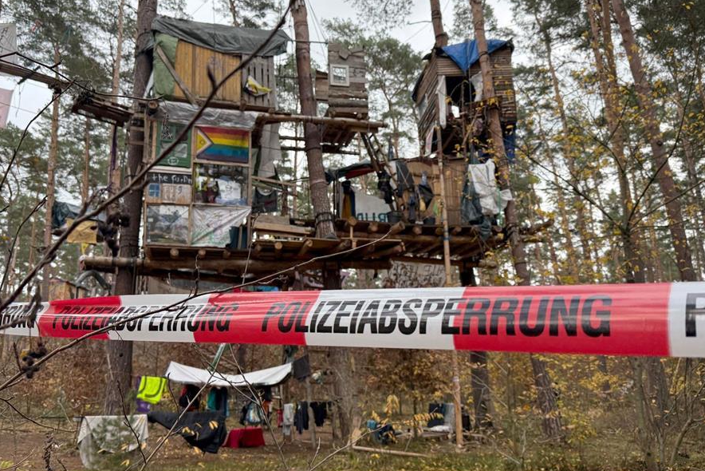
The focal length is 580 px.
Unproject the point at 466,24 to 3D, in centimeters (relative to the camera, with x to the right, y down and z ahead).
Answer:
(432, -799, 2178)

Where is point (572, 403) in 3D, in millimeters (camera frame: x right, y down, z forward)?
(3616, 2763, 9730)

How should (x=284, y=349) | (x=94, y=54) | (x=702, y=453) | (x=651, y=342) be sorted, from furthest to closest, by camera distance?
(x=94, y=54) → (x=284, y=349) → (x=702, y=453) → (x=651, y=342)

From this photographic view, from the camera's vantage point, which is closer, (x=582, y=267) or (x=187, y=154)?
(x=582, y=267)

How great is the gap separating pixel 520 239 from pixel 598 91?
400 cm

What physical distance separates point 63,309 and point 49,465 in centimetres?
267

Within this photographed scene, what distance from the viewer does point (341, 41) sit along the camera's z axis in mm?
23337

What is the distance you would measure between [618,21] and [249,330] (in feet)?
35.6

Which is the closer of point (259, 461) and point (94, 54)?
point (259, 461)

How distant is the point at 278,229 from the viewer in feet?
41.6

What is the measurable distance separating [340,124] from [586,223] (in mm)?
5859

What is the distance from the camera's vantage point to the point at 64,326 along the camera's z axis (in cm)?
517

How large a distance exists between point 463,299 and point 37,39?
17.7 m

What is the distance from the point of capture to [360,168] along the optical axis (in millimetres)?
15177

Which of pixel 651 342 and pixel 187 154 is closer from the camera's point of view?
pixel 651 342

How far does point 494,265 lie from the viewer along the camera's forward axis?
12.0 meters

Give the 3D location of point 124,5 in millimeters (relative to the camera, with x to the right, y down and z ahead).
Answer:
(-8513, -8568, 21137)

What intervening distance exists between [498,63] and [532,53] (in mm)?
7412

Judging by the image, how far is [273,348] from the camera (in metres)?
22.6

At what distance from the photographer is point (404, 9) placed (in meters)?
15.9

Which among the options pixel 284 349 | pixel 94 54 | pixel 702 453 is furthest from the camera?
pixel 94 54

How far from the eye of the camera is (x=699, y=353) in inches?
109

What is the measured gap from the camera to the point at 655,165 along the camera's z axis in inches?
461
